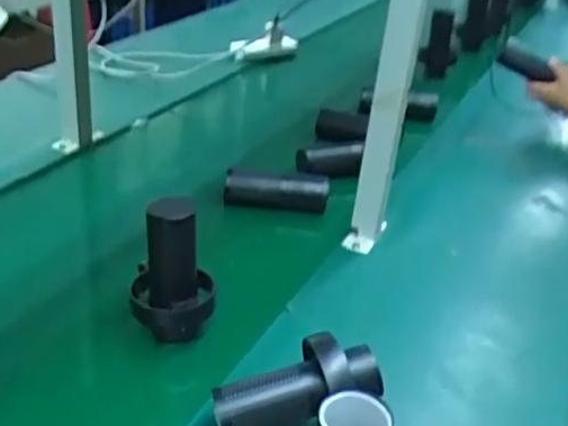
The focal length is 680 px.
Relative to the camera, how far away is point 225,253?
39.87 inches

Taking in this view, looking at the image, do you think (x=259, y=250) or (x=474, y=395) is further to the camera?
(x=259, y=250)

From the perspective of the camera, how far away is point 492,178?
1.44 meters

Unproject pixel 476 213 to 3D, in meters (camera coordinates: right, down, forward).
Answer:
(0.345, 0.000, 1.224)

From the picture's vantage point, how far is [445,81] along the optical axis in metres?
1.88

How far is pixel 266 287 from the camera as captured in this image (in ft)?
3.51

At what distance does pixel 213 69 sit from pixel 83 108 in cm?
52.6

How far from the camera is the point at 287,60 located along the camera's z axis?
2083 mm

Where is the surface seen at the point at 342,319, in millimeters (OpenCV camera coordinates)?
(77, 141, 891)

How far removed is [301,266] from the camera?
1.09m

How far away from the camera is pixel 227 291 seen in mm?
1041

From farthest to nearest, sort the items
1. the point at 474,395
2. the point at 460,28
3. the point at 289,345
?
the point at 460,28
the point at 289,345
the point at 474,395

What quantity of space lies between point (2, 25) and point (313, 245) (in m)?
1.35

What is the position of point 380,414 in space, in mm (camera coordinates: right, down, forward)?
(71, 148, 496)

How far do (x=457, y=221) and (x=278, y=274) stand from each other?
0.34 m

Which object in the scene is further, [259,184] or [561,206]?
[561,206]

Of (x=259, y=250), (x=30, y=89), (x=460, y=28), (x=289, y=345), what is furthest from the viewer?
(x=460, y=28)

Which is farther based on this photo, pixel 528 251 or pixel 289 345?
pixel 528 251

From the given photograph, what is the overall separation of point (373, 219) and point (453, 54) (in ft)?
4.14

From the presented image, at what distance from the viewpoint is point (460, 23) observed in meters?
2.22

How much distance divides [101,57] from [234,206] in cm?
71.6

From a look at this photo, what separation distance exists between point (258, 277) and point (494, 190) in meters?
0.56

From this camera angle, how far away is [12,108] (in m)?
1.36
